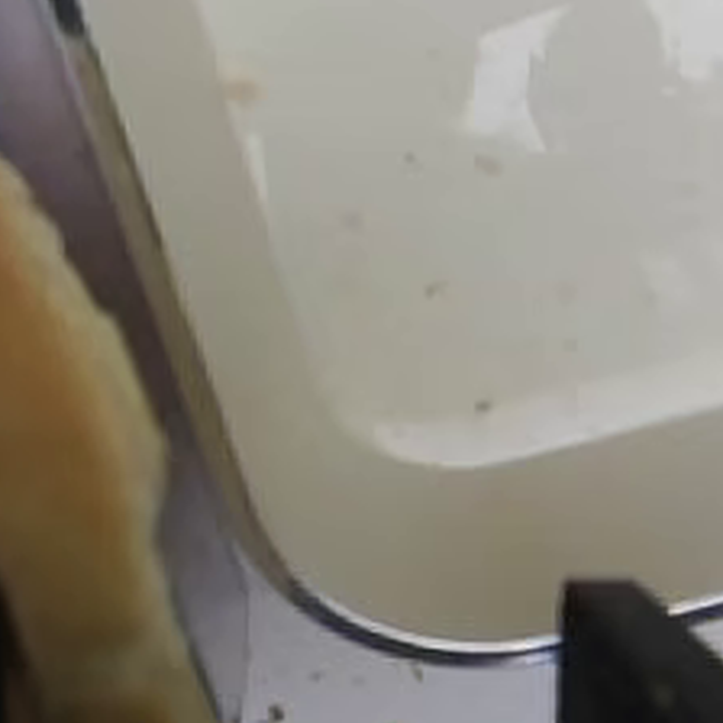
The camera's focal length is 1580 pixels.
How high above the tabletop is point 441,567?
Around 1.7 cm
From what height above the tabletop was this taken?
Around 16.6 cm
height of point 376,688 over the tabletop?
Around 0.0 cm
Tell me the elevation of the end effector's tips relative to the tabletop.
Around 7.1 cm
